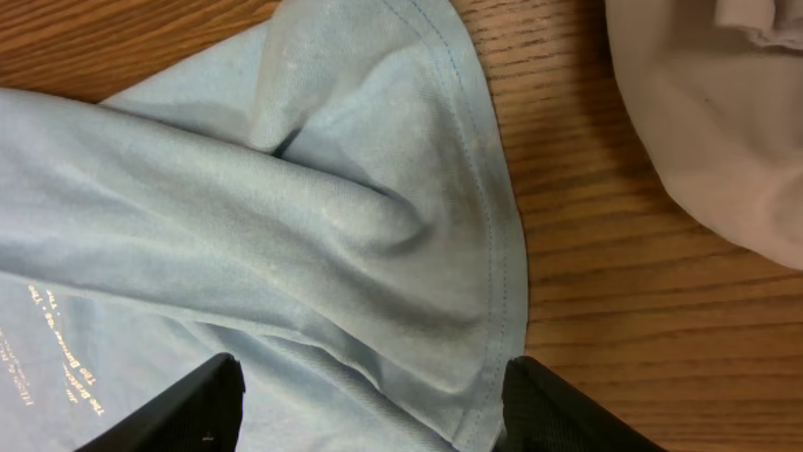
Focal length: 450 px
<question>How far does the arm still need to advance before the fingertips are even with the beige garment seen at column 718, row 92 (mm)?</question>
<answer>About 35 mm.</answer>
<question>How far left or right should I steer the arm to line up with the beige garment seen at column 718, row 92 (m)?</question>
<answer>Best guess: 0.081 m to the right.</answer>
